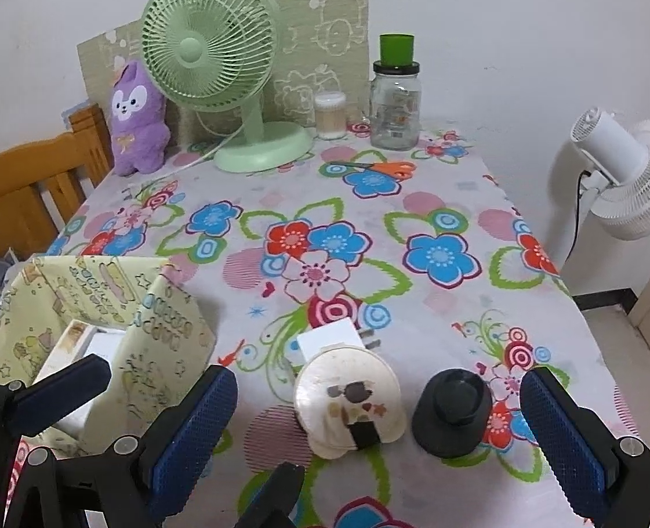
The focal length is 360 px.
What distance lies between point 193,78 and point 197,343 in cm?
34.2

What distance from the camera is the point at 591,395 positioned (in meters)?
0.215

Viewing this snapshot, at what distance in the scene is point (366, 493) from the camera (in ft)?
0.648

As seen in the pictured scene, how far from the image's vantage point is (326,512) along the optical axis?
19.1cm

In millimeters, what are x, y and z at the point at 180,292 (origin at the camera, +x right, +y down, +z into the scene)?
(-107, 20, 247)

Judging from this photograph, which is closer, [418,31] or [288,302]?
[288,302]

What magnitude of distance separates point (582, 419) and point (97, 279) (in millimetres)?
330

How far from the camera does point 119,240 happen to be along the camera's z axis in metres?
0.446

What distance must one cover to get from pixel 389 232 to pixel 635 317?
1.273 m

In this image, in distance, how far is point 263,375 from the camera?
0.276 m

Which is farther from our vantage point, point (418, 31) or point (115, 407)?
point (418, 31)

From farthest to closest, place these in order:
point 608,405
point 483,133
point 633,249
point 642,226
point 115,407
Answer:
point 633,249 → point 483,133 → point 642,226 → point 608,405 → point 115,407

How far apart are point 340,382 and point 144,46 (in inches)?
19.79

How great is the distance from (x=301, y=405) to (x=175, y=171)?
50.0 centimetres

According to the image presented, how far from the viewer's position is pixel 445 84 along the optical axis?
597 millimetres

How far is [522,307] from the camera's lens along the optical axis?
0.294 metres

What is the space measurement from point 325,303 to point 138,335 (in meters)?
0.171

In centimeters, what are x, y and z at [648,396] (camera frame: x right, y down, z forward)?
(108.8, 46.3, 78.2)

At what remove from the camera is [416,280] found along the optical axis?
13.14 inches

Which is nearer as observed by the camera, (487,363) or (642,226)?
(487,363)

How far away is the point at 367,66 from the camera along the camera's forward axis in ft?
1.910

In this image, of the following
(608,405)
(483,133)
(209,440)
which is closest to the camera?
(209,440)

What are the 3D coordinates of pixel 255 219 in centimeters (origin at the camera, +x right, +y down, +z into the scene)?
(-8.7, -5.5, 43.7)
